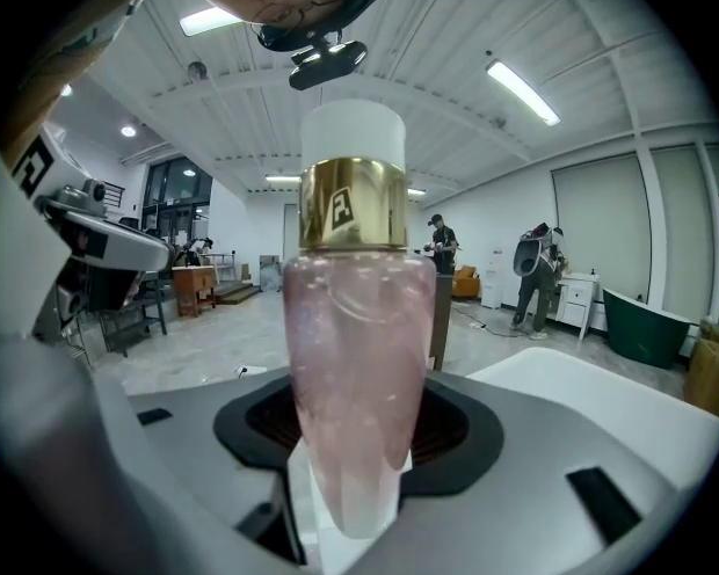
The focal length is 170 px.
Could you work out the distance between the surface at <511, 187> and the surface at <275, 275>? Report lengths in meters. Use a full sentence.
The estimated distance from the surface at <275, 275> to the surface at <511, 187> is 5.78 m.
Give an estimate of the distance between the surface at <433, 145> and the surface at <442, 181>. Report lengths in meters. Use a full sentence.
The real-world distance between the surface at <433, 145> and the surface at <442, 181> is approximately 1.27 m.
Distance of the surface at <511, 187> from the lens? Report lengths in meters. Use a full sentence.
The distance between the lens and the surface at <511, 187> is 2.37 m.
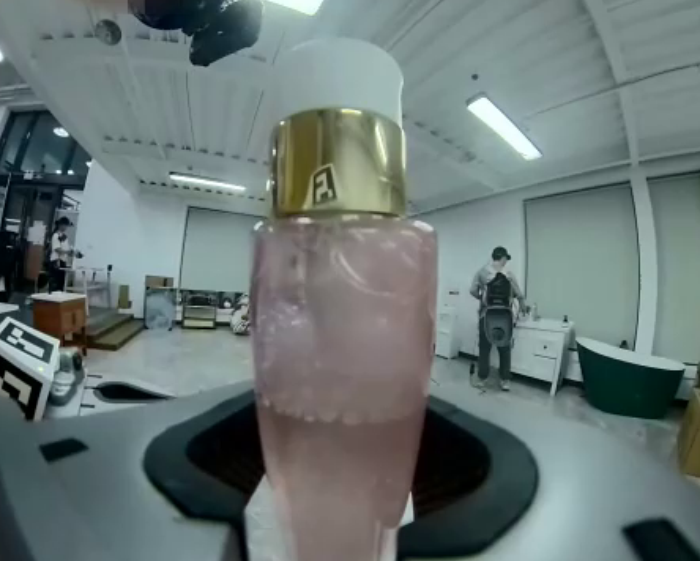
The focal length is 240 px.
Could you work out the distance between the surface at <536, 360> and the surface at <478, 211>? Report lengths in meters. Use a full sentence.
The estimated distance from the surface at <478, 211> to the surface at <536, 360> is 2.38 m.
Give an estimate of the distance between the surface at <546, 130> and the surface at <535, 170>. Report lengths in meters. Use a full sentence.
The real-world distance between the surface at <546, 130> and the surface at <535, 170> is approximately 0.91 m.
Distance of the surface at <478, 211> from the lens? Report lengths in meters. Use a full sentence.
The distance between the lens and the surface at <478, 211> is 3.54 m.
